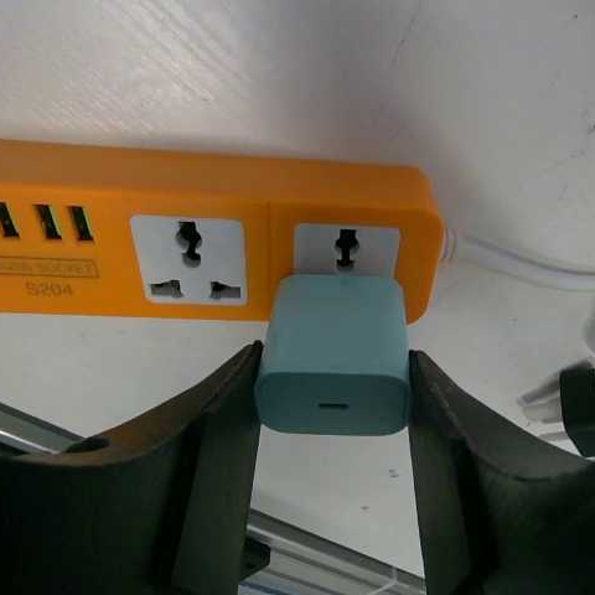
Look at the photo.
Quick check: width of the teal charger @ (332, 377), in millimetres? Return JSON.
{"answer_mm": 38}
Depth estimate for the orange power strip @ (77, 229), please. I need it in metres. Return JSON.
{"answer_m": 0.147}
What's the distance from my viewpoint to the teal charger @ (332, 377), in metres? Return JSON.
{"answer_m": 0.124}
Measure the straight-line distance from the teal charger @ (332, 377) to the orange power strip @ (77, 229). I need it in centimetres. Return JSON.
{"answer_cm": 9.3}
